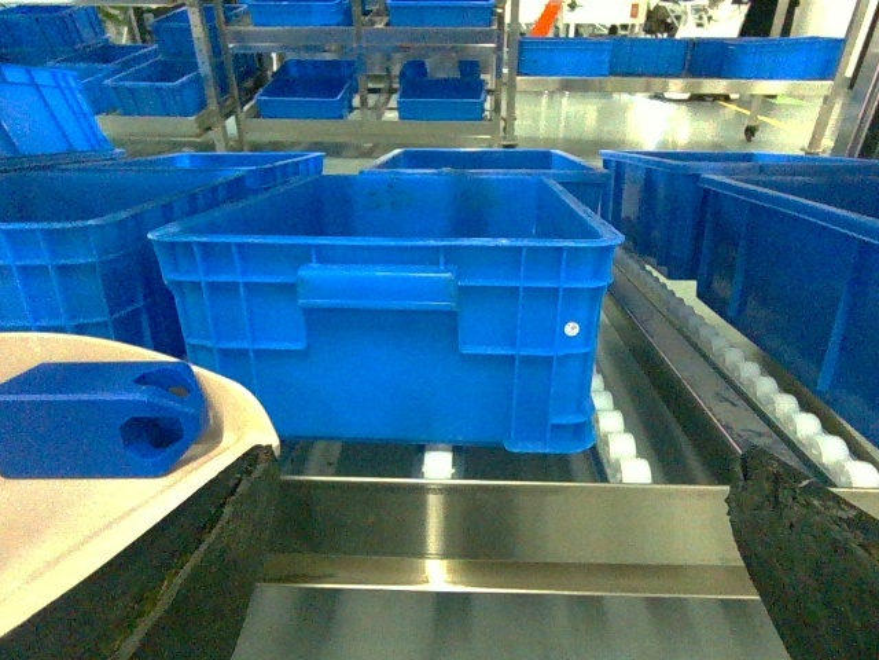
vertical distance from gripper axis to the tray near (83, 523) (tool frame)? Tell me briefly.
Approximately 12.2cm down.
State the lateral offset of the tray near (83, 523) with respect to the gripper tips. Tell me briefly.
17.4cm left to line up with the tray near (83, 523).
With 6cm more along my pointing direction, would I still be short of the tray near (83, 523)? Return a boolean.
True
